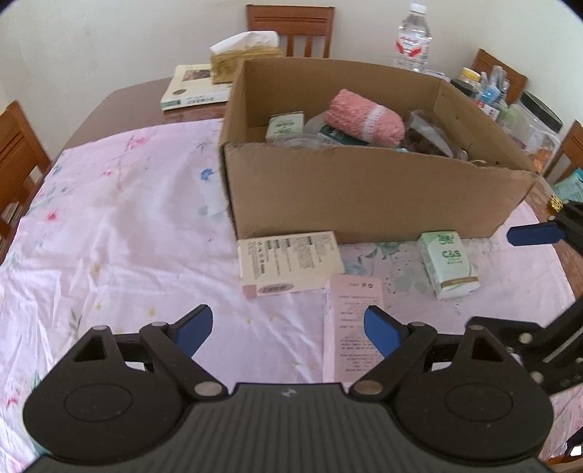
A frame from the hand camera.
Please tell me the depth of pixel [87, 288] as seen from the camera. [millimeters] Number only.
199

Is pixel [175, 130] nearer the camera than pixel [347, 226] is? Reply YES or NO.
NO

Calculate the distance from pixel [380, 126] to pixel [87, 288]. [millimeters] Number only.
324

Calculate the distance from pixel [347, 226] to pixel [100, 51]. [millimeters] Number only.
1486

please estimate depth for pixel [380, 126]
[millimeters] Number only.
244

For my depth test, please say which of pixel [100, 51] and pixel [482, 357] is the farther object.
pixel [100, 51]

